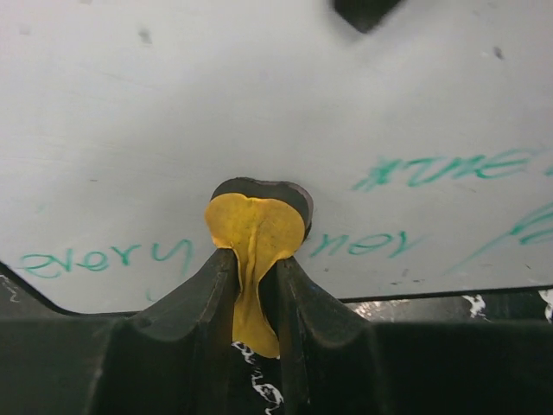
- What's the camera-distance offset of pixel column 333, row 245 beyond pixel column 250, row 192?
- 47 mm
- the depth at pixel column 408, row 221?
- 159 mm
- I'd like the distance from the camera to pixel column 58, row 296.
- 199 mm
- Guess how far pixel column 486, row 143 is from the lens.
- 126 mm
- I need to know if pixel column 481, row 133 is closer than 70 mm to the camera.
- no
